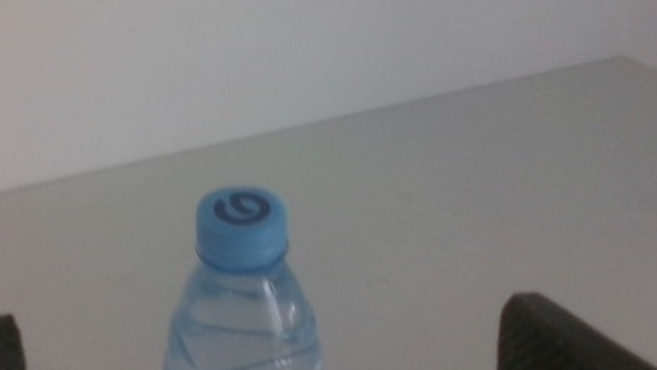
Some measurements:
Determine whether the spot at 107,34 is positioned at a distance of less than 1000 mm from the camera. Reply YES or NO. YES
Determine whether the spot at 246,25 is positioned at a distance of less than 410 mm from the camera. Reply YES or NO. NO
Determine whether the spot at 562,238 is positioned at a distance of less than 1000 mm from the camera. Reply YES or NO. YES
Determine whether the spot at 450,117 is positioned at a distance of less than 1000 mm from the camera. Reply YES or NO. YES
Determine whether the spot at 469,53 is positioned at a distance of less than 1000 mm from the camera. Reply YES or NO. YES
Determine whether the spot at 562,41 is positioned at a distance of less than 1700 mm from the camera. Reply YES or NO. YES
